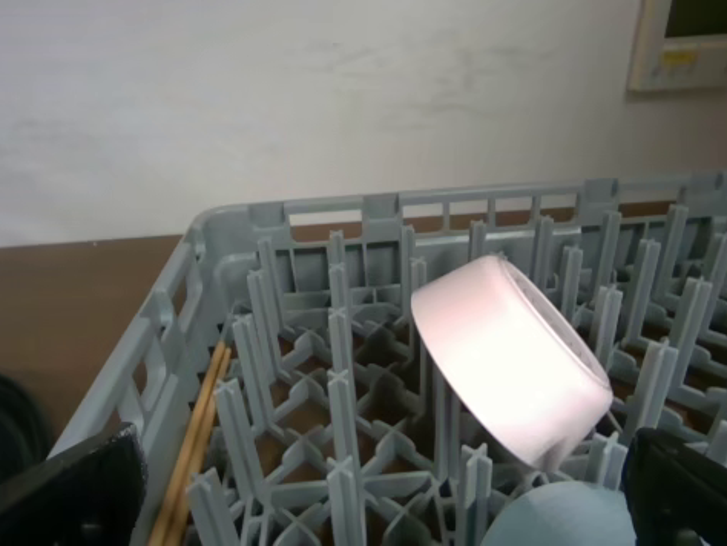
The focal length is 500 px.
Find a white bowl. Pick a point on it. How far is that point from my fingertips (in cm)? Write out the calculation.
Where the fingertips would meet: at (376, 451), depth ≈ 9.5 cm
White bowl: at (513, 356), depth ≈ 22.2 cm
Forward = object depth - fingertip depth = 22.2 - 9.5 = 12.7 cm
Right of the fingertips ≈ 6.1 cm
Down from the fingertips ≈ 0.4 cm
Distance = √(forward² + right² + down²) = √(12.7² + 6.1² + 0.4²) = 14.1 cm
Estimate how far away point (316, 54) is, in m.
0.542
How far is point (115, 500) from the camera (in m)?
0.086
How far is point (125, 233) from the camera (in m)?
0.624
